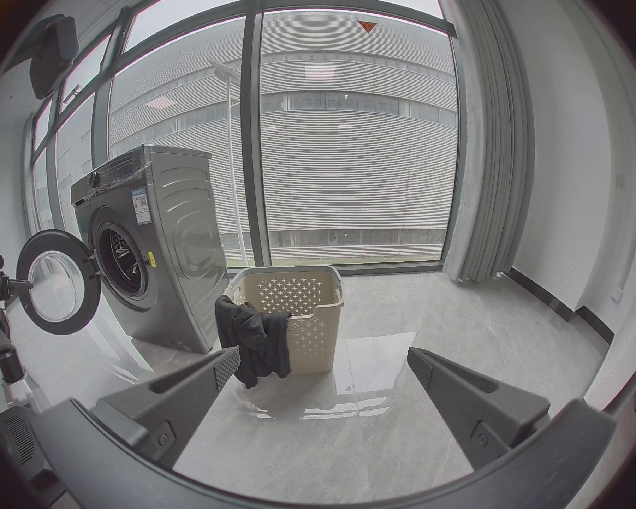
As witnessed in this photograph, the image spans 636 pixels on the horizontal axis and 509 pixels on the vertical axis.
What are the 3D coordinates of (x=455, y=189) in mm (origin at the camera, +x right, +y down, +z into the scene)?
(1044, -497, 1154)

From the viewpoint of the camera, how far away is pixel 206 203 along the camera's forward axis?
0.722 m

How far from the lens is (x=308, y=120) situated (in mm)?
976

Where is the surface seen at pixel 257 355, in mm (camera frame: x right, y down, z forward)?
(-181, 301, 487)

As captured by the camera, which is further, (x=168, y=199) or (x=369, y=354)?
(x=369, y=354)

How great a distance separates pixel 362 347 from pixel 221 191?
122.4 centimetres

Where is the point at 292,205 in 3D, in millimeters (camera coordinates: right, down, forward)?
(-166, -324, 1191)

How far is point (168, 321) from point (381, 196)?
1.374 m

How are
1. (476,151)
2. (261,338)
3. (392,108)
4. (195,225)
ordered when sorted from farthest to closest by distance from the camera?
1. (392,108)
2. (476,151)
3. (195,225)
4. (261,338)

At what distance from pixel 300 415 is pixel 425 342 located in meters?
0.619

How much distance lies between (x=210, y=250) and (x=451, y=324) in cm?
125.8

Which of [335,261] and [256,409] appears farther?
[335,261]

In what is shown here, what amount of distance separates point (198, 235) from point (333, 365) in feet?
2.490

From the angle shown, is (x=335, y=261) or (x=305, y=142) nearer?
(x=305, y=142)

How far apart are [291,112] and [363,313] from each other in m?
1.259

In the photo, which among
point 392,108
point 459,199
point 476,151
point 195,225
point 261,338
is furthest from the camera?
point 459,199

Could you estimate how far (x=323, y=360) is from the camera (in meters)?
0.593

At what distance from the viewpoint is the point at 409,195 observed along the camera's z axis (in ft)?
3.883

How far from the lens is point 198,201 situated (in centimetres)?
66.2

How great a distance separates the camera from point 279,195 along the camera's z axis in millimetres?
1159

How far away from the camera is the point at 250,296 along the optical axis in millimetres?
713

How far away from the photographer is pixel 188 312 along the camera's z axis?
1.905 feet

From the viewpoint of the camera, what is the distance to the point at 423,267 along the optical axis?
1.334 metres
